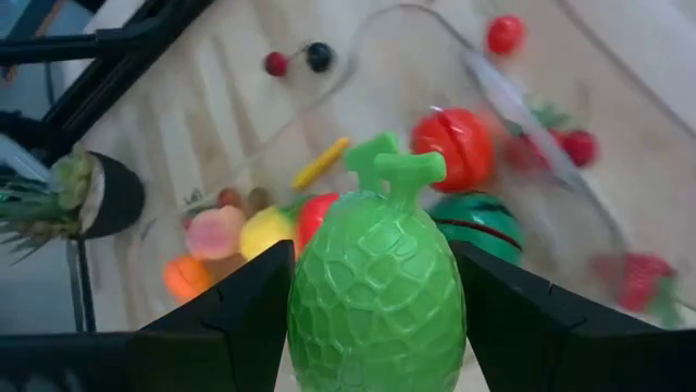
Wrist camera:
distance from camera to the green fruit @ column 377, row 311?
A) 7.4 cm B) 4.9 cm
A)
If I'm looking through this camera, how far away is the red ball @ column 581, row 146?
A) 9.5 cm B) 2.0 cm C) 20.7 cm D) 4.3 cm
C)
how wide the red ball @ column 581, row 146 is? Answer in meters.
0.018 m.
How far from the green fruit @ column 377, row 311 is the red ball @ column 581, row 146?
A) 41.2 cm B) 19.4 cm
B)
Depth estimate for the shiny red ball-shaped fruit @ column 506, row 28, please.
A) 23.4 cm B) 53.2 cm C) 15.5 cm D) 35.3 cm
A)
